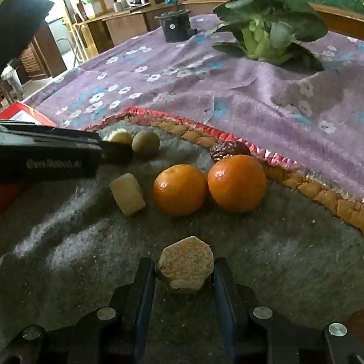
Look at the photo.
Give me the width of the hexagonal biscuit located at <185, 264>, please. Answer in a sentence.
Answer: A gripper closing on the hexagonal biscuit located at <185, 264> needs an opening of about 1.0 in.
